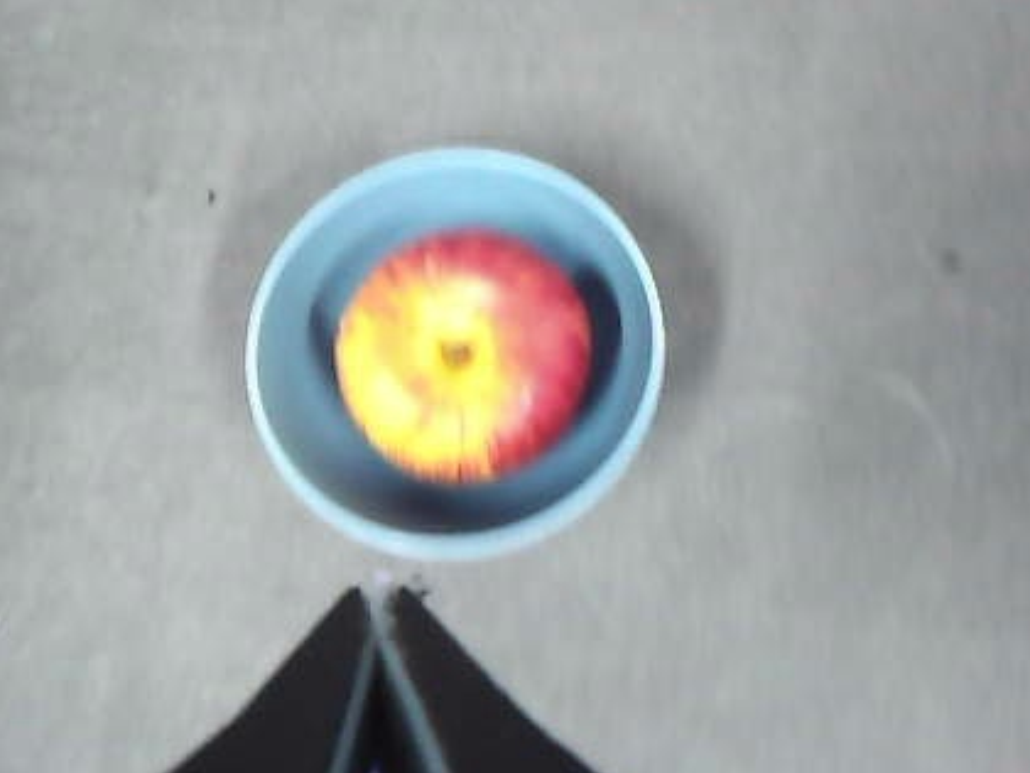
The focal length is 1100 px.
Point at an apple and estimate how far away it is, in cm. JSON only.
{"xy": [464, 342], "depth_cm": 31.4}
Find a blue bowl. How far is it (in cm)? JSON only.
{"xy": [408, 197], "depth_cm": 34.8}
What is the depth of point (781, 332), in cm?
36.1
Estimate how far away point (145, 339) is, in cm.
39.9
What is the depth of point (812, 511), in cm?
34.7
